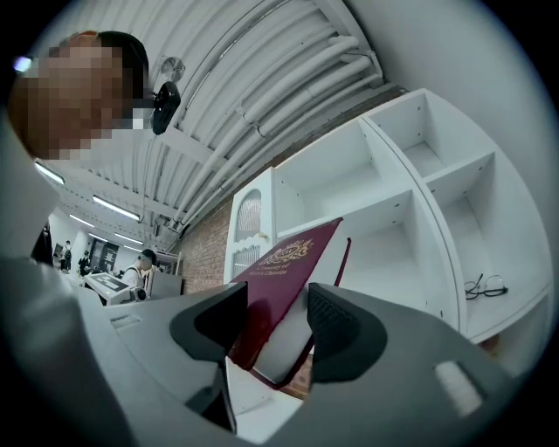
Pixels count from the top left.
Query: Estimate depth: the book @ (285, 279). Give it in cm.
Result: Relative to the camera, the book @ (285, 279) sits at a depth of 11.0cm.
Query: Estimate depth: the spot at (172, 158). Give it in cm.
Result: The spot at (172, 158) is at a depth of 142.8cm.
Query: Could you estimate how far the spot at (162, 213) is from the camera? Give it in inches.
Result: The distance from the camera to the spot at (162, 213) is 91.1in.
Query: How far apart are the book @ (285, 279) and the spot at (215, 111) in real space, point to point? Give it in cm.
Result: The book @ (285, 279) and the spot at (215, 111) sit about 160.8cm from each other.
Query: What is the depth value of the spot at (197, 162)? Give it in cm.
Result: Looking through the camera, the spot at (197, 162) is about 155.7cm away.
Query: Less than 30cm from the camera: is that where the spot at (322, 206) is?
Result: No.
